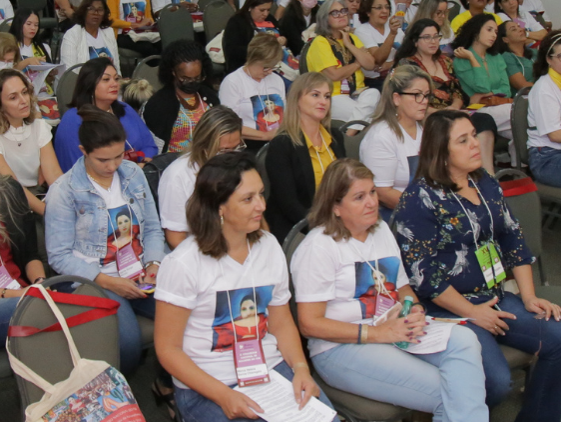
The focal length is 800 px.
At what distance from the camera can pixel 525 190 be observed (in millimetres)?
3377

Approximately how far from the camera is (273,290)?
8.30 feet

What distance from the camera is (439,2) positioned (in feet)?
19.6

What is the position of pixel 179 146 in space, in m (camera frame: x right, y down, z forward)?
(-0.55, -0.35, 4.38)

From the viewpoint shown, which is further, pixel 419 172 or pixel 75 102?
pixel 75 102

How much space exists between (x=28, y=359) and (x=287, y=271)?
837mm

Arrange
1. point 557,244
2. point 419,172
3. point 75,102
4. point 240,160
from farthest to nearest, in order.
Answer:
point 557,244 > point 75,102 > point 419,172 > point 240,160

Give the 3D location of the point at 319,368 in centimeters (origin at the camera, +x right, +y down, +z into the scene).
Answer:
(13, 52, 267)

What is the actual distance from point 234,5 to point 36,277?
6583 mm

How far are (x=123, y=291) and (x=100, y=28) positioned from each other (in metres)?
3.52

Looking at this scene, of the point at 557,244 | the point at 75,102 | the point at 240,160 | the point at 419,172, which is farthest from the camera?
the point at 557,244

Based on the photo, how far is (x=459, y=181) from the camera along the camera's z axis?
2.98 m

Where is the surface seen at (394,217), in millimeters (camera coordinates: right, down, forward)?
(431, 24, 2996)

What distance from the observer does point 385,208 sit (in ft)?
12.7

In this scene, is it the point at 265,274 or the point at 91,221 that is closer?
the point at 265,274

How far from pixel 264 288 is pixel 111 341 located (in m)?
0.49

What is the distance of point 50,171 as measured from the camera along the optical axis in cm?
393

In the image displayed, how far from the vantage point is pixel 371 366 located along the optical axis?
2578mm

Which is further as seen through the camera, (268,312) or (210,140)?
(210,140)

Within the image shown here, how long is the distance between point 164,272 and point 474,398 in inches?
41.4

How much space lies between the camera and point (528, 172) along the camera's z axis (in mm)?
5307

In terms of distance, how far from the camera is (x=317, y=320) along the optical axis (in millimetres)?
2627

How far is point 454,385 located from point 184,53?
98.1 inches
